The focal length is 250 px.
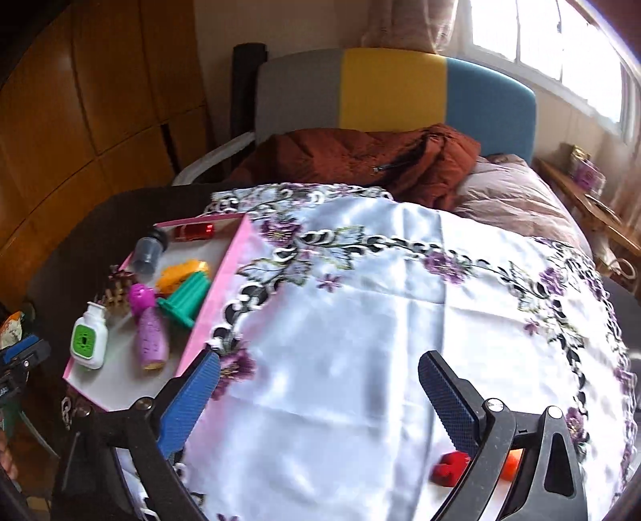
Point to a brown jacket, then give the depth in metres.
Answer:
(361, 160), 0.573 metres

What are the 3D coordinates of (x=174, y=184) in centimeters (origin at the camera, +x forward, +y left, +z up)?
(63.1, 45.0, 29.9)

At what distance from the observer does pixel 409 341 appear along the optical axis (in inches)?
8.70

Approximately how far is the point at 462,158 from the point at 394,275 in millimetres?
472

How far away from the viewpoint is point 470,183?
0.497 m

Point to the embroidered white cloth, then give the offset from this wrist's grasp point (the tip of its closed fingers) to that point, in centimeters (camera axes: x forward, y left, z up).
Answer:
(361,341), offset (9.4, -3.8, -2.0)

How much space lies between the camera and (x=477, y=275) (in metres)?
0.273

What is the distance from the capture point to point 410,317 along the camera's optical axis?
23.9 centimetres

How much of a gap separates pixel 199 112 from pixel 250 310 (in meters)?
1.396

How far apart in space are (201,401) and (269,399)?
4.42 inches

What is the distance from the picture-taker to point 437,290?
10.25 inches

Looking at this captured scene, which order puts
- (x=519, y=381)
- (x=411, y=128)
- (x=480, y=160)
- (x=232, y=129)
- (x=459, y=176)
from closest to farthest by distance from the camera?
(x=519, y=381) < (x=459, y=176) < (x=480, y=160) < (x=411, y=128) < (x=232, y=129)

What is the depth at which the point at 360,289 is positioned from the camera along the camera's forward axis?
0.265m

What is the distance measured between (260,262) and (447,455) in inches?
11.31

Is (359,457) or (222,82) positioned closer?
(359,457)

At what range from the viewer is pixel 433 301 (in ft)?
0.823

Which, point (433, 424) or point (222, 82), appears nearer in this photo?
point (433, 424)

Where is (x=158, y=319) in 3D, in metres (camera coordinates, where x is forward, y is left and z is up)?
(0.215, 0.167, -0.041)

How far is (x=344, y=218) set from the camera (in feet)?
1.160
